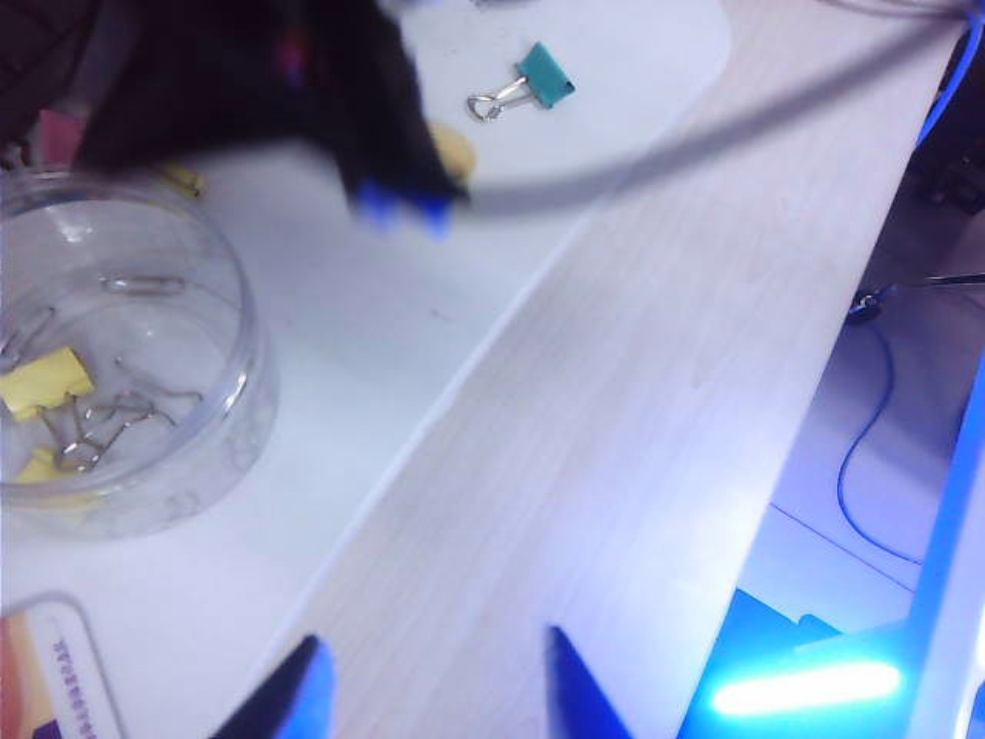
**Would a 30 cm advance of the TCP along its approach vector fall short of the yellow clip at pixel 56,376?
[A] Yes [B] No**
B

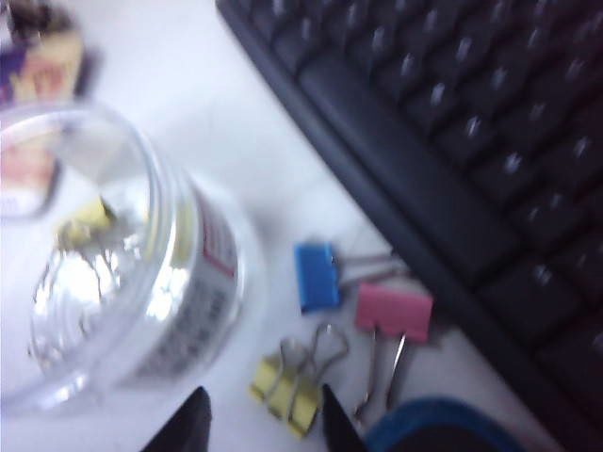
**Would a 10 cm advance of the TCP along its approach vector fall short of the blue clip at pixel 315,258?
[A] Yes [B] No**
B

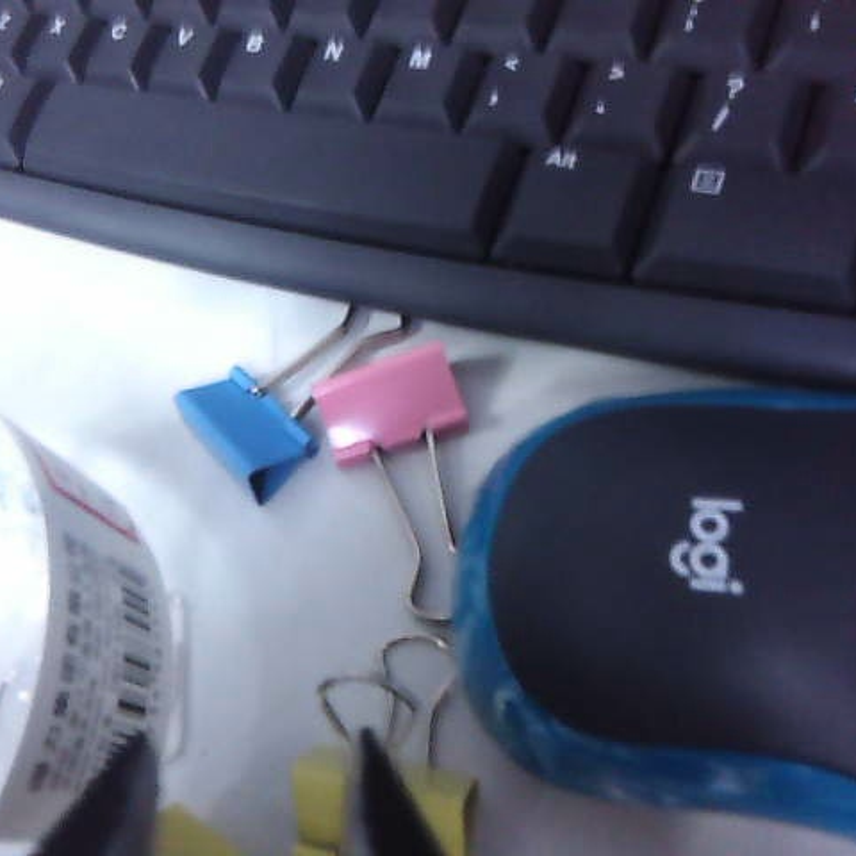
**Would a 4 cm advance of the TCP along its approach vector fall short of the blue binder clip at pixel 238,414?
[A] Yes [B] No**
A

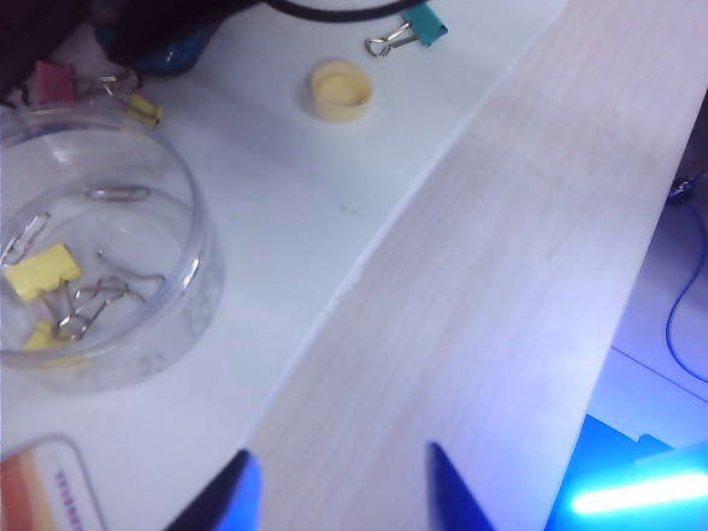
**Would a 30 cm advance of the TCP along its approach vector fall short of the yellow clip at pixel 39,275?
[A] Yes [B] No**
B

